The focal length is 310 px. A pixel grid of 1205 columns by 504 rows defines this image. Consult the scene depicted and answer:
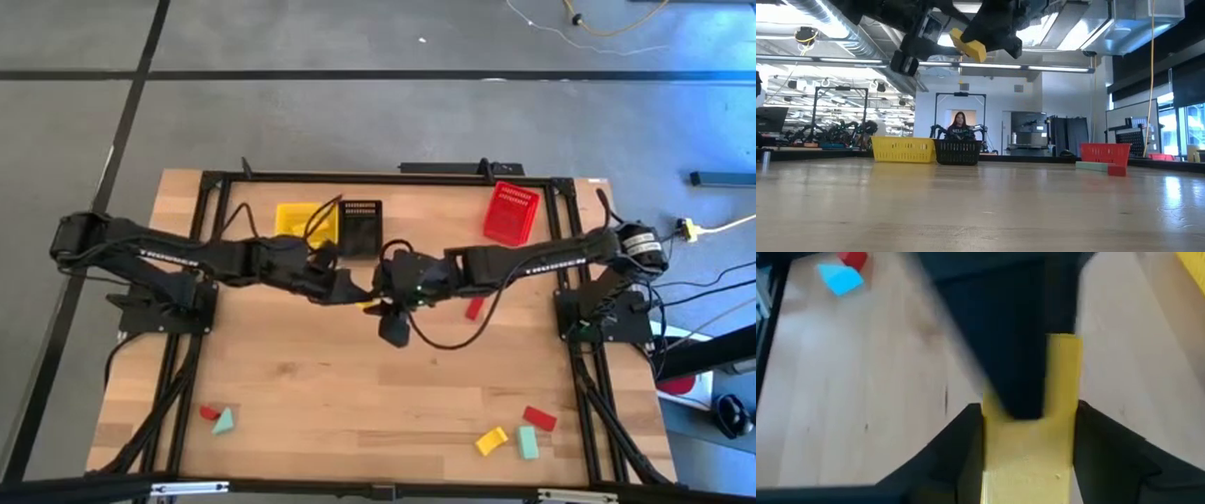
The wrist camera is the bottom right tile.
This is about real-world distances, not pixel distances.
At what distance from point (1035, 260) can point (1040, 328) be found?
15 mm

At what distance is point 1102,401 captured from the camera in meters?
0.285

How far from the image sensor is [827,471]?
32.1 centimetres

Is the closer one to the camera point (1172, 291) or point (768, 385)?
point (1172, 291)

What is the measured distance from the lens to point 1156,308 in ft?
1.017

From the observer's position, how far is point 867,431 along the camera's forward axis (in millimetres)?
329

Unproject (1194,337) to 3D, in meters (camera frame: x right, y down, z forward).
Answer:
(0.208, -0.039, 0.288)

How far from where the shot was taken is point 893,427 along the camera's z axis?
1.064ft

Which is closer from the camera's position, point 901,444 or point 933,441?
point 933,441

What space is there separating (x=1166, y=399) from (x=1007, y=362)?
25.4 cm

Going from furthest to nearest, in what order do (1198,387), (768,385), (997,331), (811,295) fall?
(811,295) > (768,385) > (1198,387) > (997,331)

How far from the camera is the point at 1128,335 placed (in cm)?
30.5

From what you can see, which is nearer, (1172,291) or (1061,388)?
(1061,388)

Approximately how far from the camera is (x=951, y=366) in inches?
13.32

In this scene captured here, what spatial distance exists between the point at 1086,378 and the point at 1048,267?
0.249m

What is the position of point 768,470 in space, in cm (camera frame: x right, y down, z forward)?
(-22.0, 9.6, 33.8)

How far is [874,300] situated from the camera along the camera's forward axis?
1.333ft

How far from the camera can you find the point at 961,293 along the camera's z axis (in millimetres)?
71

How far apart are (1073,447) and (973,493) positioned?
0.033 m

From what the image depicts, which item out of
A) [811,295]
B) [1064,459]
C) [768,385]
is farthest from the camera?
[811,295]

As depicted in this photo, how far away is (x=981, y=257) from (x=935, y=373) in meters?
0.278

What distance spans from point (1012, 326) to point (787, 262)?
0.532m

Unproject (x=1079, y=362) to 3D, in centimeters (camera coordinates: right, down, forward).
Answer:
(2.9, -0.5, 9.1)
